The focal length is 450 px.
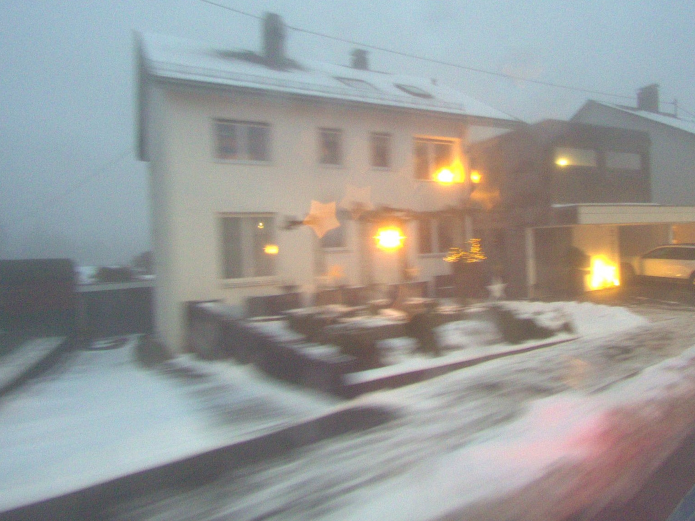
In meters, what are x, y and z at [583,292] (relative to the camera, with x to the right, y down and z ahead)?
(8.13, 1.05, 15.57)

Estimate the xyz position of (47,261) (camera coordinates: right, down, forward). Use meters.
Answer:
(-13.88, 0.06, 21.10)

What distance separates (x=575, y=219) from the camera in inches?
538

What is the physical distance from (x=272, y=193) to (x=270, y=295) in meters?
3.19

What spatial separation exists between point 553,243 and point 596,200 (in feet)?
6.51

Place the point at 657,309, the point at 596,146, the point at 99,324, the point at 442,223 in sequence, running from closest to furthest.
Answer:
1. the point at 657,309
2. the point at 596,146
3. the point at 442,223
4. the point at 99,324

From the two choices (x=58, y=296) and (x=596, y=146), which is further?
(x=58, y=296)

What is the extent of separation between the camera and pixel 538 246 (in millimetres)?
15516

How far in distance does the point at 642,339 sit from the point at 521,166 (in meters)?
8.72

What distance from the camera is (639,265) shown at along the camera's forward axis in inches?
712

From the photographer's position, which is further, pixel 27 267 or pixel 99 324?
pixel 99 324

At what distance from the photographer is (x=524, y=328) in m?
7.25

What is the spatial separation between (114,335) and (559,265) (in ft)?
68.5

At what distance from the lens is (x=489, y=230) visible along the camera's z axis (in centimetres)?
1693

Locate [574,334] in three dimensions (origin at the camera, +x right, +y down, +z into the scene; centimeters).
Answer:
(390, 123, 777)

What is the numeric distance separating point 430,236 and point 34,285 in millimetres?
18437

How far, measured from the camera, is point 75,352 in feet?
54.0

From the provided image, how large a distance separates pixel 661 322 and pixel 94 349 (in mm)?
19012

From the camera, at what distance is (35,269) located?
20.8 meters

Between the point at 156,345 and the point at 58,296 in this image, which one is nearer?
the point at 156,345

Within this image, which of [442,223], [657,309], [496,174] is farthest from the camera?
[442,223]

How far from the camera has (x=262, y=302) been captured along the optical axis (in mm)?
13394

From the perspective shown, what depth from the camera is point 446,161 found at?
18908mm
